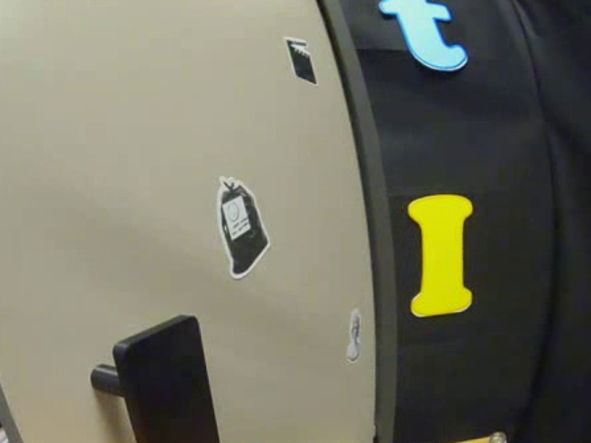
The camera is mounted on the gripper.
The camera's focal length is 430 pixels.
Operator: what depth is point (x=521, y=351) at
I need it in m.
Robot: 0.992m, roughly.
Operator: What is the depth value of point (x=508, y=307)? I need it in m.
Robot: Close to 0.981m.
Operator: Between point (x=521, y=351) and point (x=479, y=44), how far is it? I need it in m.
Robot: Around 0.882m.
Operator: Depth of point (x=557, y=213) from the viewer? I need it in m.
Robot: It's about 0.960m away.
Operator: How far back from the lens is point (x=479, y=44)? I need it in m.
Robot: Looks like 0.934m.
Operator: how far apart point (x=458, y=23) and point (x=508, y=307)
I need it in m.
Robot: I get 0.804m.
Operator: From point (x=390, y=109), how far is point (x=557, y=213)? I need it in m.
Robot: Straight line: 0.513m.
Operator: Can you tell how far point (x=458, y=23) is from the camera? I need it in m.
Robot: It's roughly 0.928m from the lens.
